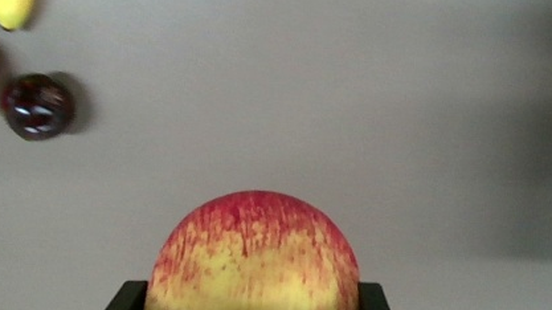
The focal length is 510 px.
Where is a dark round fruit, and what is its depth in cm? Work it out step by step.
Pixel: (39, 107)
Opposite edges: (38, 74), (38, 139)
Apparent size = 139 - 74 = 65 px
True size: about 5.7 cm
Distance from the camera = focal length * true size / apparent size = 510 * 5.7 / 65 = 44.7 cm
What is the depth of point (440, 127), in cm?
47.4
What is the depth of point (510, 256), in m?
0.50
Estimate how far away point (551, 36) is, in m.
0.45
